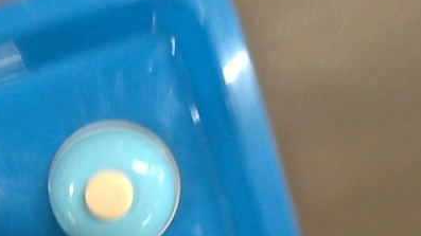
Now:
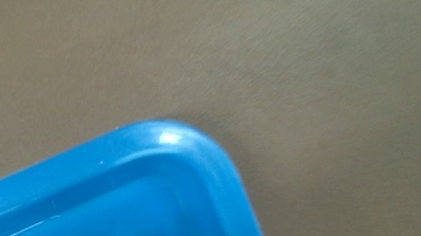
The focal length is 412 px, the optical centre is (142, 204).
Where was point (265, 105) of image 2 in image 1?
out of view
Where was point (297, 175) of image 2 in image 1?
[294, 51]
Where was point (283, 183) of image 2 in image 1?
[280, 58]
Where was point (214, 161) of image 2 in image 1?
[213, 3]
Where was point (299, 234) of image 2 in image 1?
[290, 110]
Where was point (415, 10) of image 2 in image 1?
out of view
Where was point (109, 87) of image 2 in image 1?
out of view
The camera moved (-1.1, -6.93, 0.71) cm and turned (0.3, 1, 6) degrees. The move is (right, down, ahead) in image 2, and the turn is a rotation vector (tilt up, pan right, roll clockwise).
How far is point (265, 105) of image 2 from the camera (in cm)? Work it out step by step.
In image 1: out of view, so can't triangulate
Estimated depth ≈ 19.6 cm
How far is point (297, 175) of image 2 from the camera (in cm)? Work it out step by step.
In image 1: (294, 51)
Lens distortion: small
Without the rotation = (294, 51) rotated by (-0.3, -1, -6) degrees = (269, 40)
Parallax in y = 40 - 175 = -135 px
Pixels from centre = 40 - 204 = -164 px
Depth = (focal length × move down - pixels from centre × move ahead) / parallax = (412 × (-6.93) - (-164) × 0.71) / (-135) = (-2855.16 - (-116.44)) / (-135) = -2738.72 / (-135) = 20.3 cm
